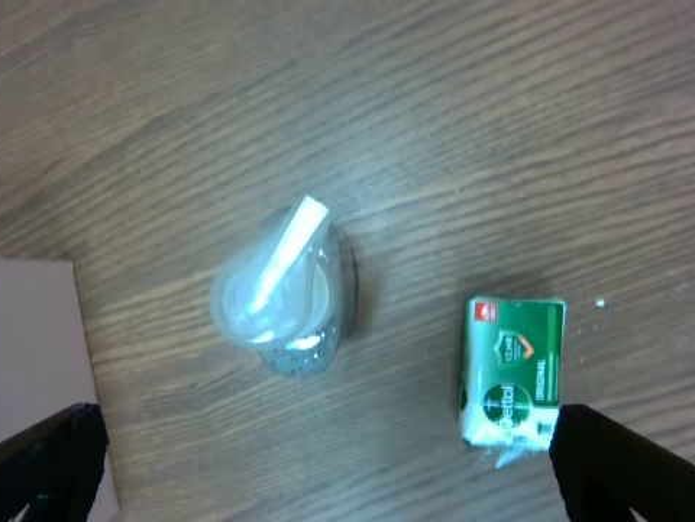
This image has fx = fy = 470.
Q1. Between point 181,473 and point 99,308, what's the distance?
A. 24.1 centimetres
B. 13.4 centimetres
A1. B

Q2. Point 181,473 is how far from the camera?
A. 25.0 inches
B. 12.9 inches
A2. B

